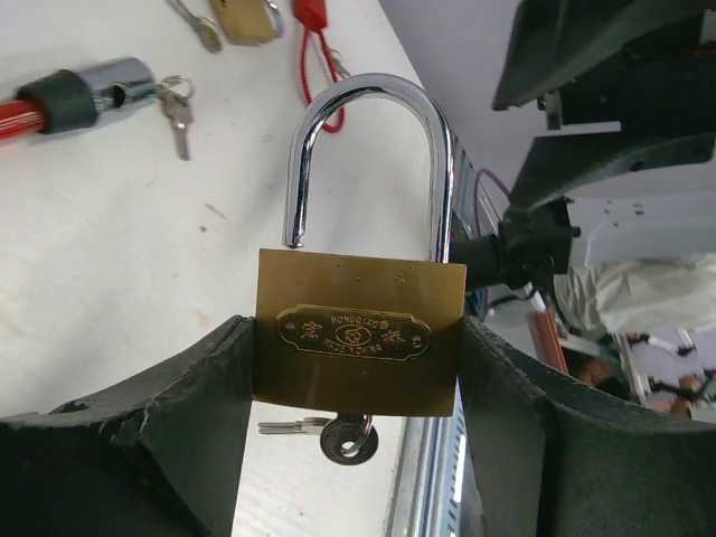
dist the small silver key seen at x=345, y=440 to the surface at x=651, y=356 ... 331.2 centimetres
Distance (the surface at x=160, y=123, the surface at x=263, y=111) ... 9.7 centimetres
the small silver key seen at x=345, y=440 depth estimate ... 14.7 centimetres
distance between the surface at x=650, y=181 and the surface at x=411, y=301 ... 71.0 centimetres
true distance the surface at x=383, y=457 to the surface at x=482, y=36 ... 60.1 centimetres
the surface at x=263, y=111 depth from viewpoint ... 32.4 centimetres
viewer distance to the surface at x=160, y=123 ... 24.3 centimetres
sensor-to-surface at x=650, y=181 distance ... 67.5 centimetres
